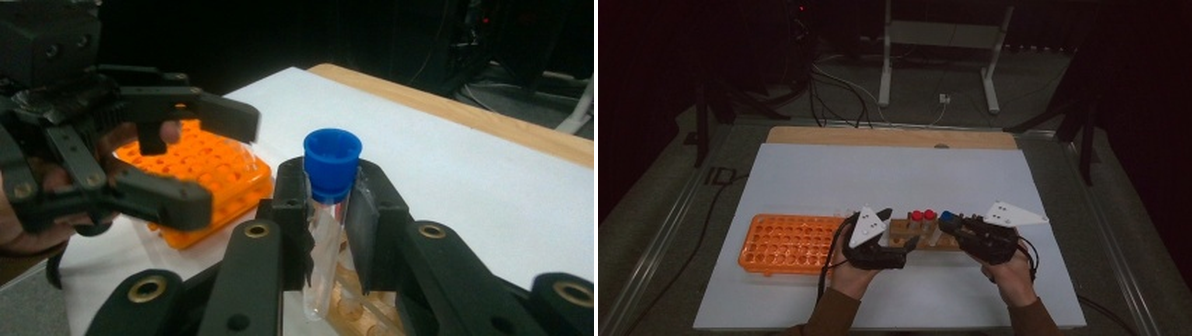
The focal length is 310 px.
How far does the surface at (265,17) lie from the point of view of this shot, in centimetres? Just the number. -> 128.7
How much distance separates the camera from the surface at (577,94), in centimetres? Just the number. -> 164.4
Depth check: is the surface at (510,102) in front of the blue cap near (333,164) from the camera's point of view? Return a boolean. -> False
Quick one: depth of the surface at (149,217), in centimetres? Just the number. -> 13.5
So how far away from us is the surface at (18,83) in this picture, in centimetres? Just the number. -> 15.4
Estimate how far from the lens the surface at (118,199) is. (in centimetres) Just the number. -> 13.2
